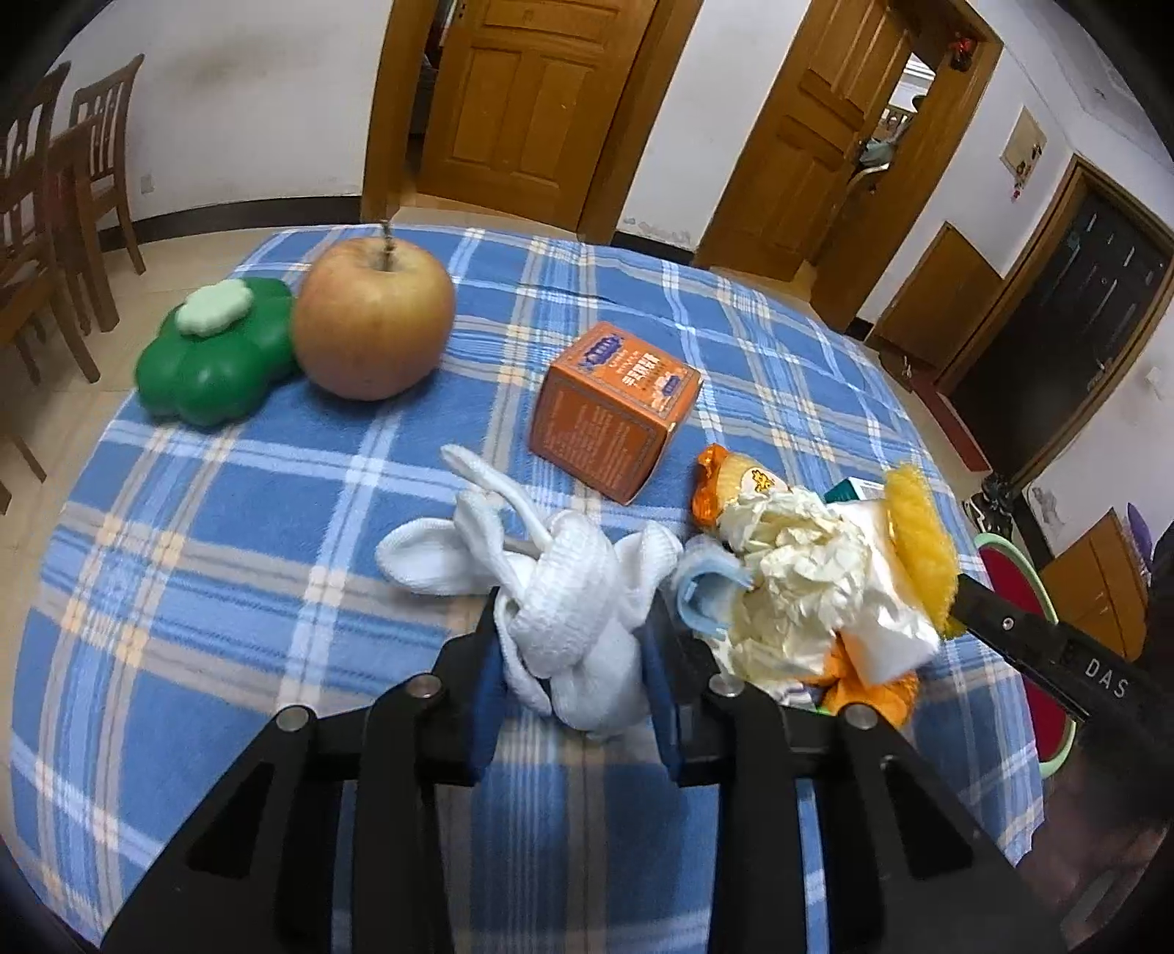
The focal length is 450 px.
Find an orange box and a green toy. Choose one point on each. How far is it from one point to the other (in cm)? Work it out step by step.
Orange box: at (613, 398), depth ≈ 14.8 cm
Green toy: at (205, 382), depth ≈ 12.9 cm
Difference across the image ≈ 16.0 cm
Depth difference = 14.8 - 12.9 = 1.9 cm
Total distance = √(difference across the image² + depth difference²) = √(16.0² + 1.9²) = 16.1 cm
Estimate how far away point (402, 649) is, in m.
0.120
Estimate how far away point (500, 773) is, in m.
0.106
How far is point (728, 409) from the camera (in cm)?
23.8
